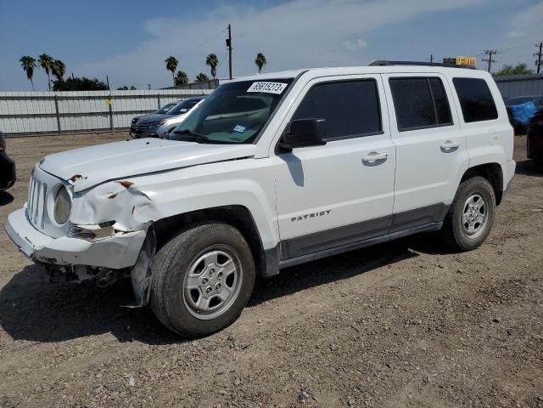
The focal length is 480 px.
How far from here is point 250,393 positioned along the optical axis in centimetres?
289

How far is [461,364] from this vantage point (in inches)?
125

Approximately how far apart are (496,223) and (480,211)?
1300 millimetres

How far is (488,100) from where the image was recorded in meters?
5.34

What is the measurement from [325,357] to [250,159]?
1.53 meters

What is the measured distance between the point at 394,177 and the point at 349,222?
656 mm

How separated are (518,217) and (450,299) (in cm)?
337

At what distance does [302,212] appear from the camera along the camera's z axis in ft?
12.7

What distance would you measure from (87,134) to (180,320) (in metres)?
26.5

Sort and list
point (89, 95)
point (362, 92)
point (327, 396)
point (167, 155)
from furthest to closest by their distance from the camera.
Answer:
point (89, 95)
point (362, 92)
point (167, 155)
point (327, 396)

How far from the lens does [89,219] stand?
3.09 meters

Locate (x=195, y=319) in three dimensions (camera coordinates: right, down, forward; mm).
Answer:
(-548, 830, 3441)

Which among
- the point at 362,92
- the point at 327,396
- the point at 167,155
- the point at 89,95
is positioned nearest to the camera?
the point at 327,396

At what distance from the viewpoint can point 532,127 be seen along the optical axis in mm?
10320

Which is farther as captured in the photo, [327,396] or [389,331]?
[389,331]

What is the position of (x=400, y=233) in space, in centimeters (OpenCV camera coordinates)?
(127, 29, 470)

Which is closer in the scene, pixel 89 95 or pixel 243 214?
pixel 243 214

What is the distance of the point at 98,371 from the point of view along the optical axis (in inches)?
124

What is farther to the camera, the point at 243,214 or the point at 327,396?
the point at 243,214

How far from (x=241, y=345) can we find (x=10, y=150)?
1823cm

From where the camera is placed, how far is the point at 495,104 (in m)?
5.42

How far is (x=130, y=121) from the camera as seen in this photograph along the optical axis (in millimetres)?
29953

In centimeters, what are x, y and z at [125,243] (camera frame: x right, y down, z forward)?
(-96, 26, 312)
